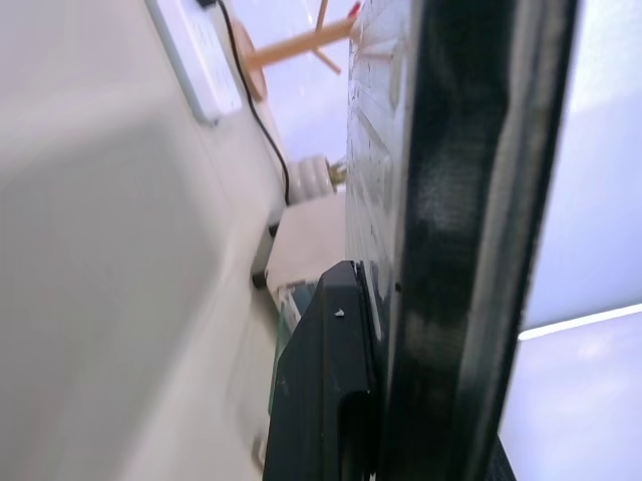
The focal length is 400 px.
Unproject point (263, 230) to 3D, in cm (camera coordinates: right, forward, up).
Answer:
(-7.1, 48.0, 1.4)

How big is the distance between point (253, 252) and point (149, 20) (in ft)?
0.762

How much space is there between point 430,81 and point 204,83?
36.6 cm

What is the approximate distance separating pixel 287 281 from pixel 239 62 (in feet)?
1.225

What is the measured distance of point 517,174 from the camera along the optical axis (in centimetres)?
4.4

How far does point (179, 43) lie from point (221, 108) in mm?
65

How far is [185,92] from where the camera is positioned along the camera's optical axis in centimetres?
36.2

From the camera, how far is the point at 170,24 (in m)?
0.342

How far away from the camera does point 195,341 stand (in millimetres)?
251

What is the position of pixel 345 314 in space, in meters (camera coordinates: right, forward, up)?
(0.004, 0.071, -0.013)

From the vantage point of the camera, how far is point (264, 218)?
0.499 meters

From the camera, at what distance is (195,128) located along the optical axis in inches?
14.23

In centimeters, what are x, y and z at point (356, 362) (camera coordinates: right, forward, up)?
(0.5, 6.2, -1.9)

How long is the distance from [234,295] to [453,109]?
12.38 inches

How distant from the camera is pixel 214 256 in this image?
32.0 centimetres

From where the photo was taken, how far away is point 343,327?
6.8 cm

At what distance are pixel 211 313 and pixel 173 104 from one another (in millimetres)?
179

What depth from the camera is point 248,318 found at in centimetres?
35.5
